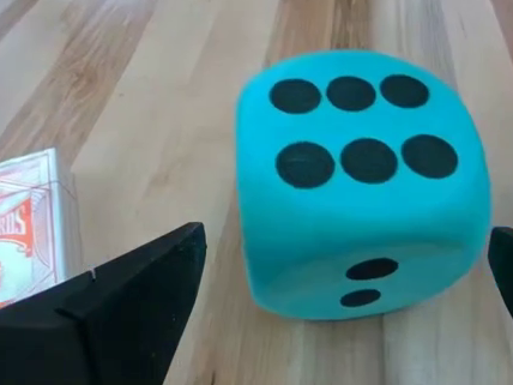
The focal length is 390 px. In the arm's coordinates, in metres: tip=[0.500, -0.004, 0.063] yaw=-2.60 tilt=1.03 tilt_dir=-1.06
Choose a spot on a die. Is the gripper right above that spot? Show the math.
Die: at (364, 186)
Spot straight below the gripper: (351, 240)
Gap right in the picture: about 0.004 m
Gap up in the picture: about 0.012 m
Picture right, in the arm's axes = (cos(yaw), sin(yaw)) = (cos(-2.60), sin(-2.60)) = (-0.857, -0.516)
Picture up, in the arm's axes = (-sin(yaw), cos(yaw)) = (0.516, -0.857)
Move = gap right * picture right + gap up * picture up = 0.004 * (-0.857, -0.516) + 0.012 * (0.516, -0.857) = (0.003, -0.012) m
Target = tip + move = (0.500, -0.004) + (0.003, -0.012) = (0.503, -0.016) m
Length of the move = sqrt(0.003^2 + (-0.012)^2) = 0.012 m
Lined up (within 0.02 m)? 0.012 < 0.02, so yes
